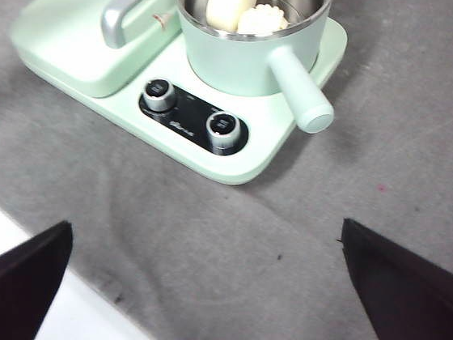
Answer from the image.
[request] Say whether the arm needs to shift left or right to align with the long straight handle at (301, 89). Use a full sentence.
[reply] For alignment with the long straight handle at (301, 89), the direction of travel is right.
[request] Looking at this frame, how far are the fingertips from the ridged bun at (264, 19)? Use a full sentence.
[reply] The ridged bun at (264, 19) is located 31 cm from the end effector's fingertips.
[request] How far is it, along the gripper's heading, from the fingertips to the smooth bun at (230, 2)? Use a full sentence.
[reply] Along the tool axis, the smooth bun at (230, 2) sits beyond the tool tip by 31 cm.
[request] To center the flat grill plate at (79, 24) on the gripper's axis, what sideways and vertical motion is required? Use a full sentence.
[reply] To line the gripper up with the flat grill plate at (79, 24) in its own frame, it should move 15 cm left and 5 cm up.
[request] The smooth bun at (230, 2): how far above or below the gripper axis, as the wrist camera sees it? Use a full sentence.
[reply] In the gripper frame, the vertical correction needed to align with the smooth bun at (230, 2) is 7 cm up.
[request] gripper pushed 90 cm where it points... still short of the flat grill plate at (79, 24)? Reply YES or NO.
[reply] NO
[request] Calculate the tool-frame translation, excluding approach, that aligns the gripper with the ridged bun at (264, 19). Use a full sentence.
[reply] To center the ridged bun at (264, 19) on the tool axis, the gripper moves 6 cm right and 6 cm up.
